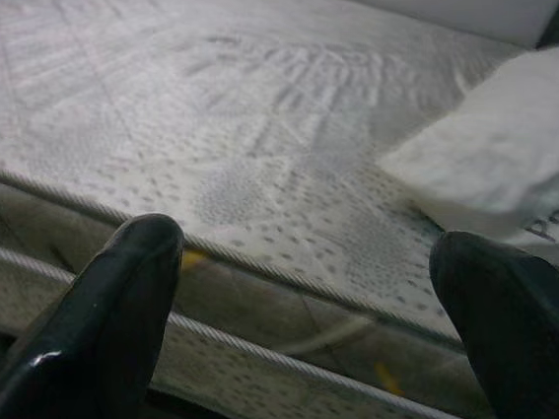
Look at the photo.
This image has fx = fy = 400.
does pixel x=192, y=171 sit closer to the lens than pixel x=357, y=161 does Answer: Yes.
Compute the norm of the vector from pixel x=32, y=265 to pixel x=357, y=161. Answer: Measured point to point, pixel x=32, y=265 and pixel x=357, y=161 are 363 mm apart.
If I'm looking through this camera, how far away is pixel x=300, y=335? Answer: Pixel x=300, y=335 is at a depth of 328 mm.
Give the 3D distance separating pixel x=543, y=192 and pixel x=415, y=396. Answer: The Euclidean distance from pixel x=543, y=192 to pixel x=415, y=396 measures 206 mm.
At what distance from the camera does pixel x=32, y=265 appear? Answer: From where the picture was taken, pixel x=32, y=265 is about 363 mm away.
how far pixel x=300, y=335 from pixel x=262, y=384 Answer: Measured in 3D, the distance from pixel x=300, y=335 to pixel x=262, y=384 is 73 mm.
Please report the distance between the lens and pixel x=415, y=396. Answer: In this image, the depth of pixel x=415, y=396 is roughly 326 mm.
